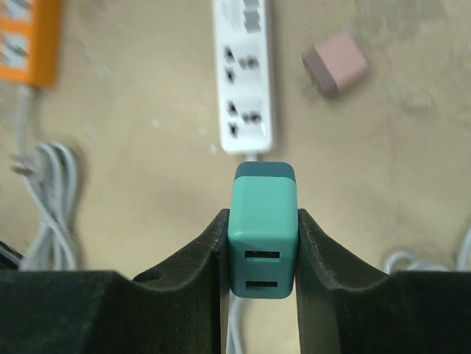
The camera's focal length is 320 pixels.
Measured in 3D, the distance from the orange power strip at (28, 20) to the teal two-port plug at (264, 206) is 0.370 metres.
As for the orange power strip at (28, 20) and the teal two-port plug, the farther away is the orange power strip.
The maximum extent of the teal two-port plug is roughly 0.057 metres.
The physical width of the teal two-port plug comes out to 0.024 metres.
